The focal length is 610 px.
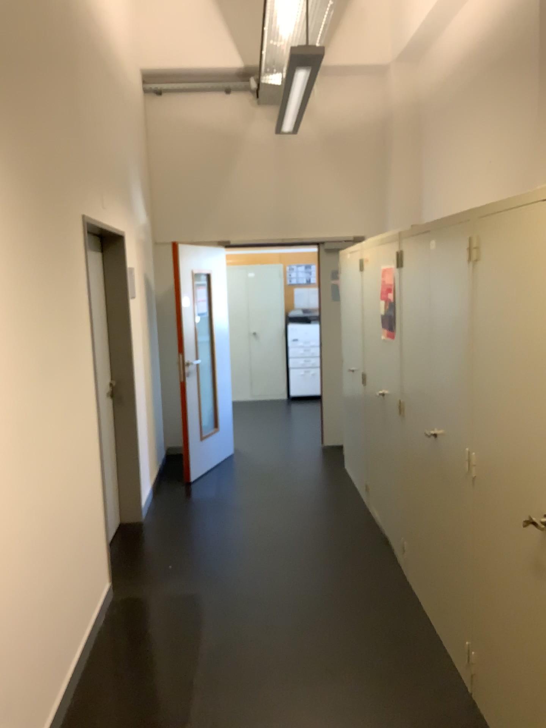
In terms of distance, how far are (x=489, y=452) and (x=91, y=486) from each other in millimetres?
1865

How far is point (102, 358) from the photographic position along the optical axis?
151 inches

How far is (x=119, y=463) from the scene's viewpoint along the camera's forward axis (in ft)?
13.7

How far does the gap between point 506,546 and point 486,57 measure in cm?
319

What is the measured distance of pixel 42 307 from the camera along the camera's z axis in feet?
7.64

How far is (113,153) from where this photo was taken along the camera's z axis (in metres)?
3.90

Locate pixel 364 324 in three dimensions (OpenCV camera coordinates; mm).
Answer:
(635, -219, 4195)

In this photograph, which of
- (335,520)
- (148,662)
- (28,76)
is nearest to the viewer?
(28,76)

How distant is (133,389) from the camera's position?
4555mm

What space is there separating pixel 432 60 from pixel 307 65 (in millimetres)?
1861

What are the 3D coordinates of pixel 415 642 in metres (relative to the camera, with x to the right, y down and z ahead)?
(0.65, 1.30, 2.76)

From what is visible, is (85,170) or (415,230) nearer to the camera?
(415,230)

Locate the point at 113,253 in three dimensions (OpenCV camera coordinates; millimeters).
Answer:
(-1073, -698, 4133)

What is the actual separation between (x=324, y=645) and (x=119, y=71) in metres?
3.79

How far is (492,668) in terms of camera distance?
2.15 metres

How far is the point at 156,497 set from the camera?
15.8 feet

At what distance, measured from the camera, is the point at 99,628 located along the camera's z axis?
2975 mm

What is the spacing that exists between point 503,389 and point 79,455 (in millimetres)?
1831

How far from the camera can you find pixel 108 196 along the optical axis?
3.65m

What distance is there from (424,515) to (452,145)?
9.69 feet

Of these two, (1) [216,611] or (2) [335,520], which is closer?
(1) [216,611]

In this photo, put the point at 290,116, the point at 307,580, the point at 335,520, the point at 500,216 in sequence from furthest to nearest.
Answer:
the point at 335,520 > the point at 290,116 > the point at 307,580 > the point at 500,216

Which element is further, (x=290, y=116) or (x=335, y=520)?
(x=335, y=520)
